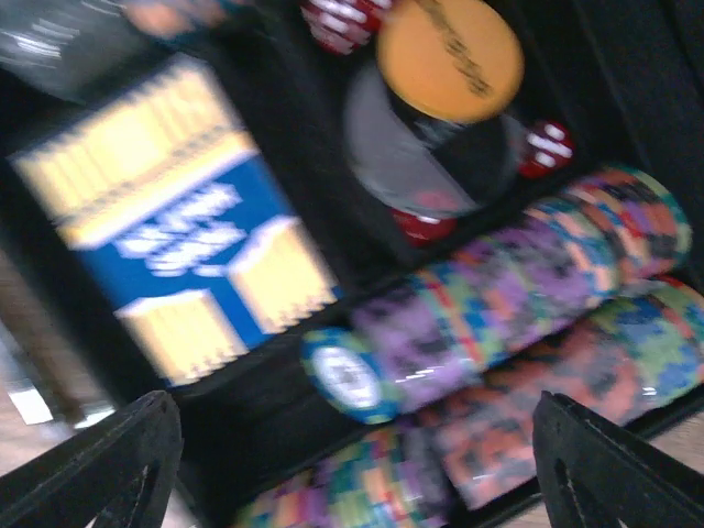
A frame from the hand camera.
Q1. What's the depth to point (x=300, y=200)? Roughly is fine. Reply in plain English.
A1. Estimated at 6 inches.

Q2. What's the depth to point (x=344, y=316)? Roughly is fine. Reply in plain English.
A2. Estimated at 6 inches.

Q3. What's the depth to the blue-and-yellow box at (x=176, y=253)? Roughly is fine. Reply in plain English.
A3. Estimated at 6 inches.

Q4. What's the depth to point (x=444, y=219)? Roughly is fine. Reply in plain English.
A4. Estimated at 6 inches.

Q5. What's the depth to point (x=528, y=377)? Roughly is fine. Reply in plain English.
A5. Estimated at 6 inches.

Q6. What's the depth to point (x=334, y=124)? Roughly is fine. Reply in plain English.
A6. Estimated at 6 inches.

